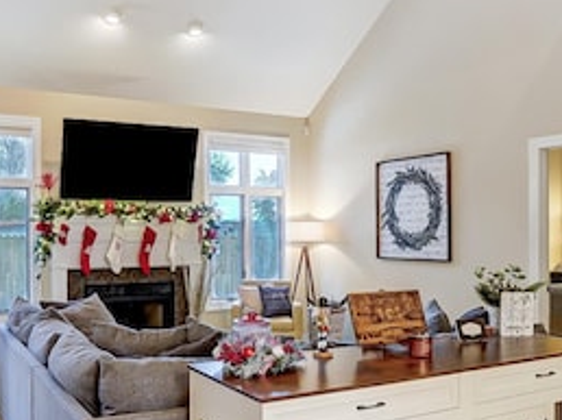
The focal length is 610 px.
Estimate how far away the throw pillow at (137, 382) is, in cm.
255.1
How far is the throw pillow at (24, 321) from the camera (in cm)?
424.0
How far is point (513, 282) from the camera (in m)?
3.205
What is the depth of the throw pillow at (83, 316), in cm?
384.0
